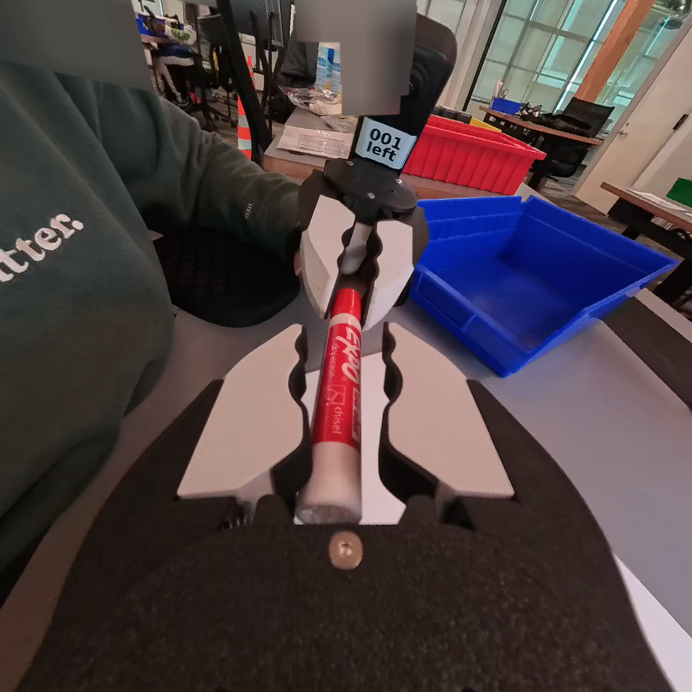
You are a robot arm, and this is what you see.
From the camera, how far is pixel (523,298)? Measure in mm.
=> Maybe 431 millimeters.
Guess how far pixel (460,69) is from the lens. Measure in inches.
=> Pixel (460,69) sits about 184 inches away.
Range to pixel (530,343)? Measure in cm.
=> Roughly 35 centimeters from the viewpoint.
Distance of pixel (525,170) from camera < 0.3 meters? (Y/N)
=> N
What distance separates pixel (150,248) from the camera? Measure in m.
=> Maybe 0.27 meters.
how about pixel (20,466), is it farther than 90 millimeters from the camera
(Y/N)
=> Y
